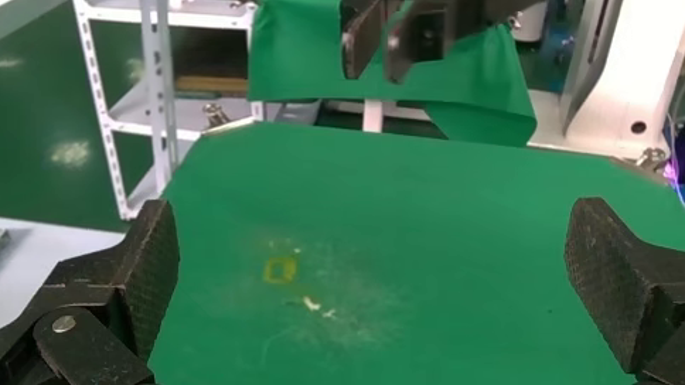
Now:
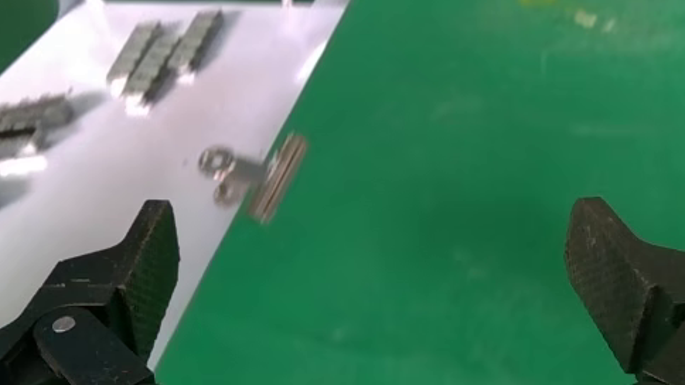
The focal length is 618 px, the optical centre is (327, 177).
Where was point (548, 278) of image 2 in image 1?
out of view
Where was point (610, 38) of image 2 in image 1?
[327, 326]
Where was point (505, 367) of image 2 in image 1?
out of view
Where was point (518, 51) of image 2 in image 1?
[249, 335]
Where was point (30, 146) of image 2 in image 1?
out of view
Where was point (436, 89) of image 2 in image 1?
[167, 374]
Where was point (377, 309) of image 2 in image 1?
out of view
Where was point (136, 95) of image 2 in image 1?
out of view
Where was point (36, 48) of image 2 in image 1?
out of view
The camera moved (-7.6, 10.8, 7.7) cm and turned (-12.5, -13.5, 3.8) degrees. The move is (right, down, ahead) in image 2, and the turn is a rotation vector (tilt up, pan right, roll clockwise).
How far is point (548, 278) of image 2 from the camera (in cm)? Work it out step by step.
Match in image 1: out of view, so can't triangulate
Estimated depth ≈ 31.4 cm
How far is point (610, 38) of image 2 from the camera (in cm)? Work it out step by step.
Match in image 1: (327, 326)
Lens distortion: small
With the camera's turn undone = (327, 326) rotated by (12.5, 13.5, -3.8) degrees = (479, 185)
Disparity in y = 185 - 38 = 147 px
Pixels from centre = 185 - 177 = 8 px
Depth = (focal length × move down - pixels from centre × move ahead) / disparity = (618 × 10.8 - 8 × 7.7) / 147 = (6674.4 - 61.6) / 147 = 6612.8 / 147 = 45.0 cm
